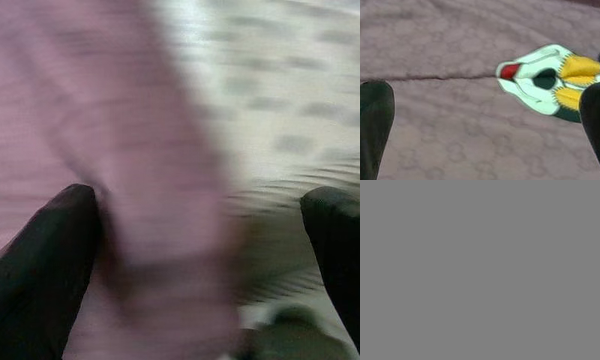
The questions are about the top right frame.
Depth difference? pixel (367, 34) vs. pixel (480, 89). (in meters) A rough figure will do. Format: JSON
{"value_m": 0.04}

Depth difference? pixel (482, 28) vs. pixel (468, 141). (in meters) A rough figure will do. Format: JSON
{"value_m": 0.08}

Depth difference? pixel (533, 48) vs. pixel (399, 140). (in meters) A rough figure will do. Format: JSON
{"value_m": 0.06}

Depth difference? pixel (597, 32) vs. the mouse prints at pixel (566, 79). (in meters) A rough figure will do. Format: JSON
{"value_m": 0.04}

How far is pixel (533, 48) to the mouse prints at pixel (566, 79) in meters? A rough figure will do. Format: JSON
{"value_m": 0.04}

If I drew a straight line from pixel (399, 140) to pixel (482, 28), how long would it be in meters? A rough figure will do. Format: JSON
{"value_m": 0.14}

